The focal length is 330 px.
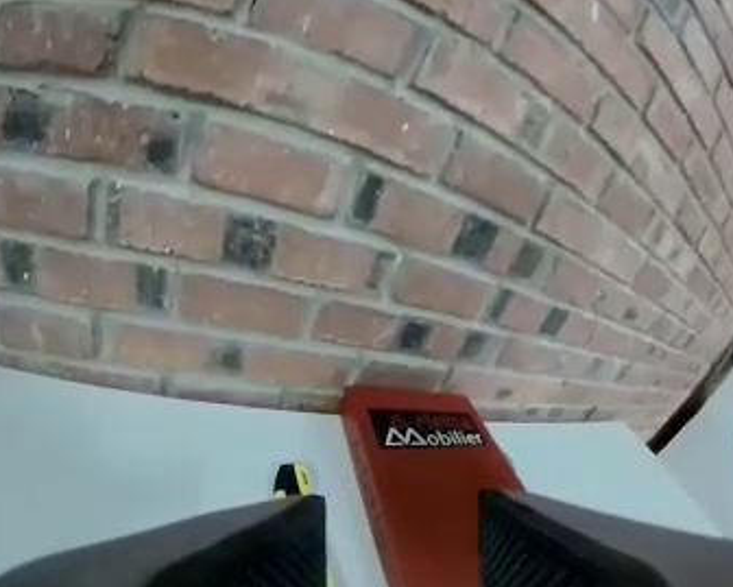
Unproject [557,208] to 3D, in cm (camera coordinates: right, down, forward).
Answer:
(19.5, -9.4, 30.9)

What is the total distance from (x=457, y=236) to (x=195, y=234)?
0.724 ft

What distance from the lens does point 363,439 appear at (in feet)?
0.950

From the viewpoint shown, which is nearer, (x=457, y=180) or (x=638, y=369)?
(x=457, y=180)

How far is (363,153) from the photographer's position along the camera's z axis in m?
0.247

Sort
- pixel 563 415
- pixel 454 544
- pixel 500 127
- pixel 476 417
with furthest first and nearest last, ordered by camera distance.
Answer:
pixel 563 415 → pixel 476 417 → pixel 500 127 → pixel 454 544

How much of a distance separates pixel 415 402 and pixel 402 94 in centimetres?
30.3

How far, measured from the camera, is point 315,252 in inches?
10.81

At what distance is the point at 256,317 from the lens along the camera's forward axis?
0.944ft

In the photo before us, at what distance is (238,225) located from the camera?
0.817ft

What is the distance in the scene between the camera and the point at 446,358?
0.371 m

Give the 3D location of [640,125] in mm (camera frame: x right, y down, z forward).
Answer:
(293, -199, 280)

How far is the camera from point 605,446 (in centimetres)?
48.5

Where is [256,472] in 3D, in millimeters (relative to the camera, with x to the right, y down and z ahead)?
(-101, 154, 260)

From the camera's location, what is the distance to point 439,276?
315 mm

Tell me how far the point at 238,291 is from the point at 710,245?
73.5 cm

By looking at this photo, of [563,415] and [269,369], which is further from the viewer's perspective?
[563,415]

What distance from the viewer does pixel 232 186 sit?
0.235 metres

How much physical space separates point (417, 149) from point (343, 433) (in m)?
0.280

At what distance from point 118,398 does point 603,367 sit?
0.697 m

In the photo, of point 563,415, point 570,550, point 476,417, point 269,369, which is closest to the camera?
point 570,550

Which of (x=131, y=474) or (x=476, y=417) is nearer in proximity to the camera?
(x=131, y=474)

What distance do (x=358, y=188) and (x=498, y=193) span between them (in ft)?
0.427
